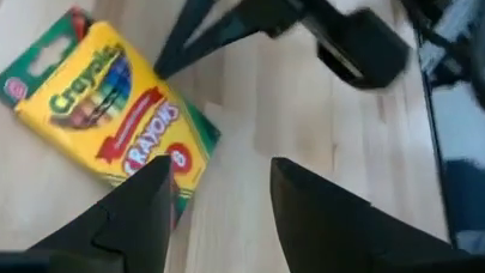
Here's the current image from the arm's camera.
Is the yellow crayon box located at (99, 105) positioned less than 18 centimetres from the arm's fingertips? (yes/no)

Yes.

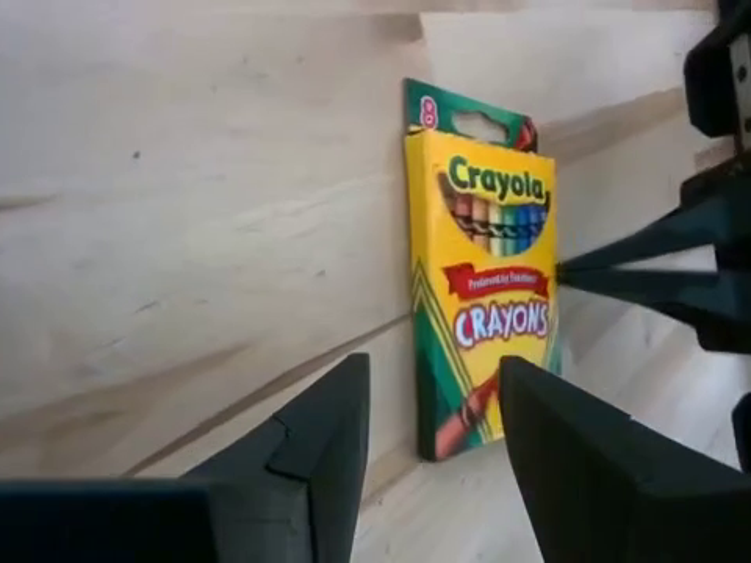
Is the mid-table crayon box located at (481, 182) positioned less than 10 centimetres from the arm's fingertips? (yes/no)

Yes.

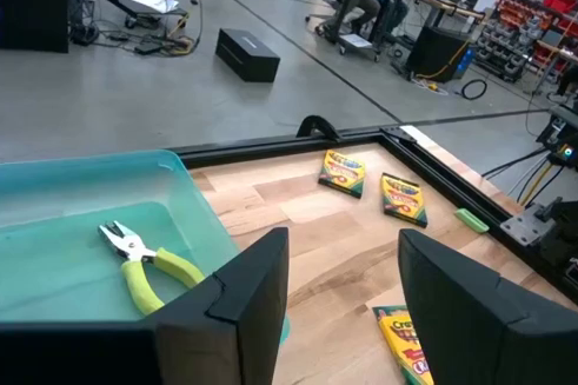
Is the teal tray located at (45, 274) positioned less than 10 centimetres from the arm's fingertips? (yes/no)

No.

